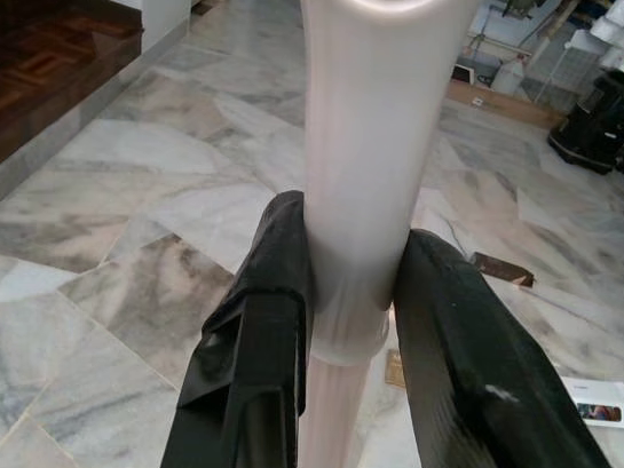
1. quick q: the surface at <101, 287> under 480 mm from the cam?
No
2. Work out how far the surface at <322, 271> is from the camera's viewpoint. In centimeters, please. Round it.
Estimated at 9 cm.
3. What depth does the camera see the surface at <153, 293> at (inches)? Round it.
41 in or so.
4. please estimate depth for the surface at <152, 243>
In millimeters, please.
Close to 1151 mm.
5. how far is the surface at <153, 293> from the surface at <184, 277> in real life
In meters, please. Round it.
My estimate is 0.08 m.
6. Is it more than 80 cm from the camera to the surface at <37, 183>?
Yes
